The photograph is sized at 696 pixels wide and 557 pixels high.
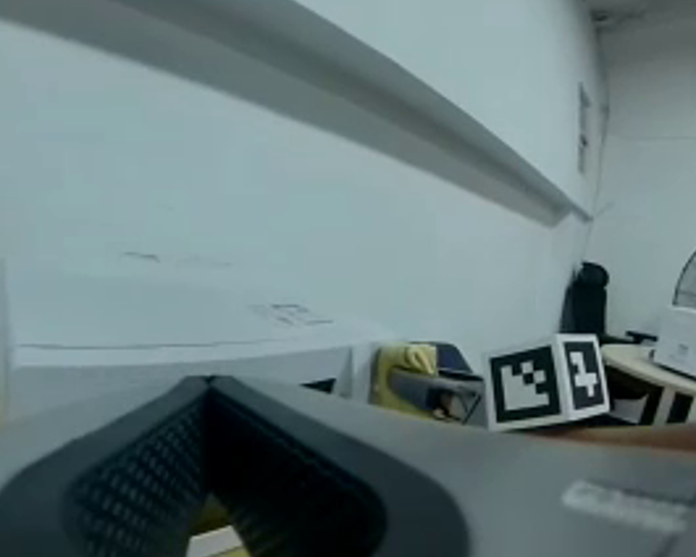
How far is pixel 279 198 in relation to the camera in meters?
0.864

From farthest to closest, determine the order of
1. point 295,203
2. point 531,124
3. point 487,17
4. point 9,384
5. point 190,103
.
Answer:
1. point 531,124
2. point 487,17
3. point 295,203
4. point 190,103
5. point 9,384

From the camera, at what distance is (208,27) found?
2.055 ft

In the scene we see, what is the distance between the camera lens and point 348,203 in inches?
41.14

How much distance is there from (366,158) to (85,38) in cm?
76.6

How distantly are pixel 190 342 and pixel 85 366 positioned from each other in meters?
0.105

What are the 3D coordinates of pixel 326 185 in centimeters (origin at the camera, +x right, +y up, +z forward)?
(-4.5, 22.6, 96.9)

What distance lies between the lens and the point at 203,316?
15.82 inches

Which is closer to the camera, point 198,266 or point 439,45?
point 198,266

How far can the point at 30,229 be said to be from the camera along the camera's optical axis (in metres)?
0.479

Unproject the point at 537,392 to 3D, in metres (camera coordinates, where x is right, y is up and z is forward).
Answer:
(0.145, -0.088, 0.317)

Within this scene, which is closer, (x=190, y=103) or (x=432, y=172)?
(x=190, y=103)

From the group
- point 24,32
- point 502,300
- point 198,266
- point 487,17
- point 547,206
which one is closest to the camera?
point 24,32

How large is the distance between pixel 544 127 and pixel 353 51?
1268 millimetres

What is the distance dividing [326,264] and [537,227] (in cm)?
179.2

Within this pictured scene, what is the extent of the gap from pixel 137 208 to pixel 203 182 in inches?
5.71

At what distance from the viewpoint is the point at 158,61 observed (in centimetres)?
57.3

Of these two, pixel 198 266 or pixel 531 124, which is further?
pixel 531 124

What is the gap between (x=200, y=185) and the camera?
70.3cm

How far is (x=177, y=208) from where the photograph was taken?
2.219 feet

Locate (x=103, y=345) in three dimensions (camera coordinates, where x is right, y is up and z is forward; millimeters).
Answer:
(-177, -59, 262)

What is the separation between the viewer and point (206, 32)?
2.059 feet

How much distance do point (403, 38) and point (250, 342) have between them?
0.789m
